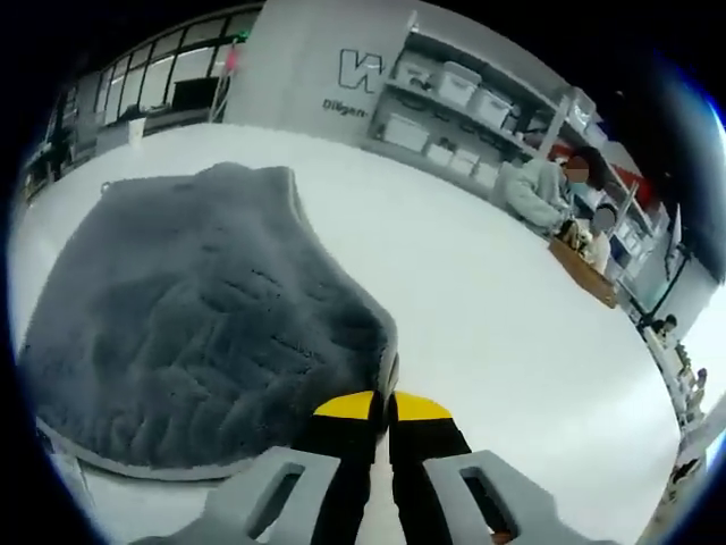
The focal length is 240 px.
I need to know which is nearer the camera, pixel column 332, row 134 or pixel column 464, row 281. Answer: pixel column 464, row 281
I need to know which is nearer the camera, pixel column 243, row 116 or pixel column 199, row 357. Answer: pixel column 199, row 357
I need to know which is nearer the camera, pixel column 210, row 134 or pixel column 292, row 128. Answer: pixel column 210, row 134
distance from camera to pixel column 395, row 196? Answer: 0.464 m
